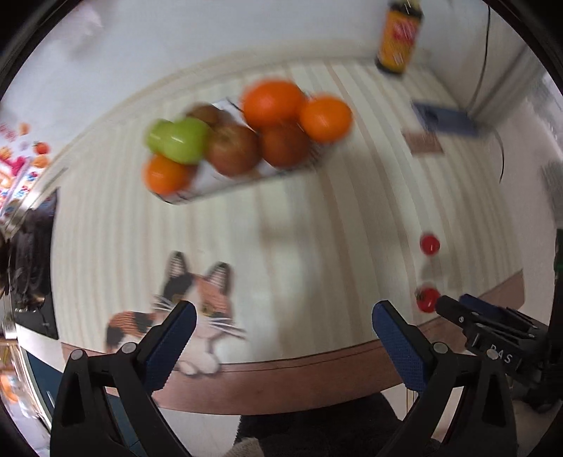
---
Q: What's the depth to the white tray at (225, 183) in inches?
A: 10.3 in.
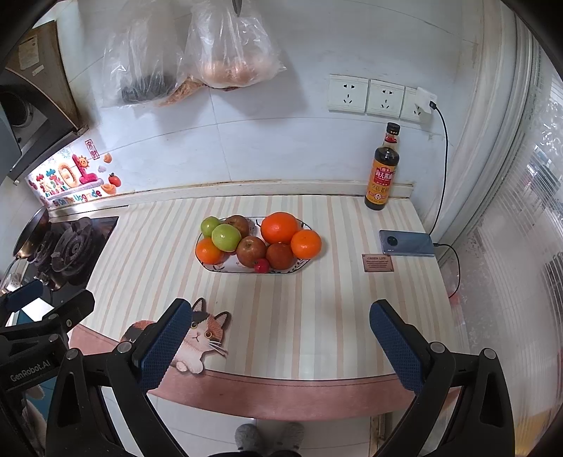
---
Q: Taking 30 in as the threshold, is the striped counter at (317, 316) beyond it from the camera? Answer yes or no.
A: No.
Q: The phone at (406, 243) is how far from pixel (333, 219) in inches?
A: 7.9 in.
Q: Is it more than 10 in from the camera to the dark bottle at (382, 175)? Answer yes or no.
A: Yes.
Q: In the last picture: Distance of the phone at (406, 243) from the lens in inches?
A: 19.0 in.
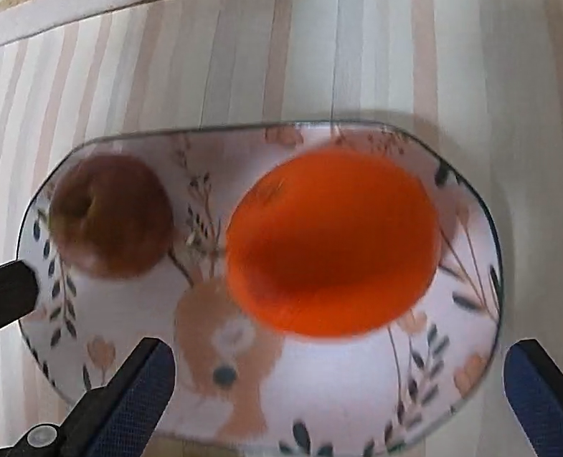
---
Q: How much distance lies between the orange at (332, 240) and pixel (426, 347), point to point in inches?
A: 3.4 in.
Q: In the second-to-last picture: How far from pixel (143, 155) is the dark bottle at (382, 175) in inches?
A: 25.9 in.
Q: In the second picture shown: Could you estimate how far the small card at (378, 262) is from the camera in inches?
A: 18.3 in.
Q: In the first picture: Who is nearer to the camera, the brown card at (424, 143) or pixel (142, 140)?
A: The brown card at (424, 143).
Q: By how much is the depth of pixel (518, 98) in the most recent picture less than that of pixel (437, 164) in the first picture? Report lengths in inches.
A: 1.9 in.
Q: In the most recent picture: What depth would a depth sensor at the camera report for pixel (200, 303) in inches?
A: 9.1 in.
